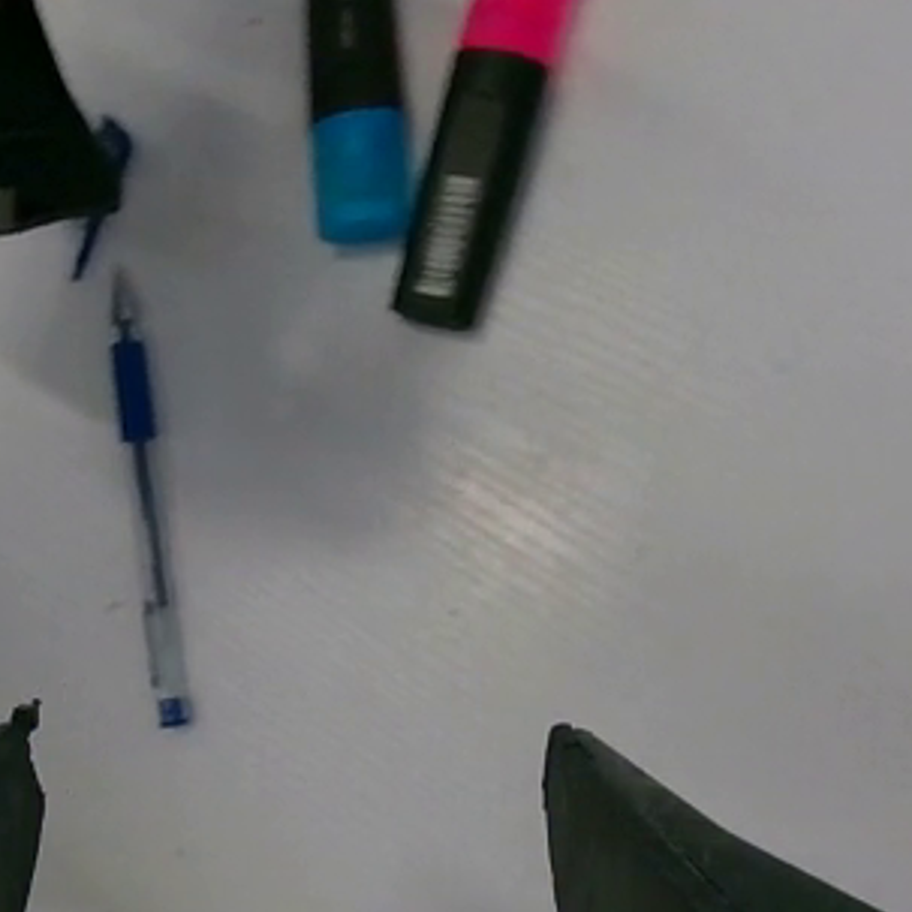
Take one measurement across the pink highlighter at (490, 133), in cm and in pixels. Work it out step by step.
Actual size ≈ 2.4 cm
Endpoints: (441, 120), (528, 144)
Apparent size = √((528 - 441)² + (144 - 120)²) = 90 px
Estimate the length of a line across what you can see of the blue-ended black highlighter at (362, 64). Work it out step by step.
Actual size ≈ 2.5 cm
Endpoints: (308, 68), (398, 63)
Apparent size = √((398 - 308)² + (68 - 63)²) = 90 px
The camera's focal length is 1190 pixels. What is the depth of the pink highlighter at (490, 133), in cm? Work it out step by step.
Depth = focal length · actual size / apparent size = 1190 · 2.4 / 90 = 31.7 cm
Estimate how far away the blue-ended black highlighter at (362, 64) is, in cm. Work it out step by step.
Depth = focal length · actual size / apparent size = 1190 · 2.5 / 90 = 33.1 cm
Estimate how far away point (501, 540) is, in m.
0.316
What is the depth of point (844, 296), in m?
0.299
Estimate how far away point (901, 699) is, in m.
0.286
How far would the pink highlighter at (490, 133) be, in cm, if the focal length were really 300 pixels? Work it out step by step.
Depth = focal length · actual size / apparent size = 300 · 2.4 / 90 = 8.0 cm
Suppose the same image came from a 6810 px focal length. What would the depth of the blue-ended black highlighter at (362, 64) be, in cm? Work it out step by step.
Depth = focal length · actual size / apparent size = 6810 · 2.5 / 90 = 189.2 cm
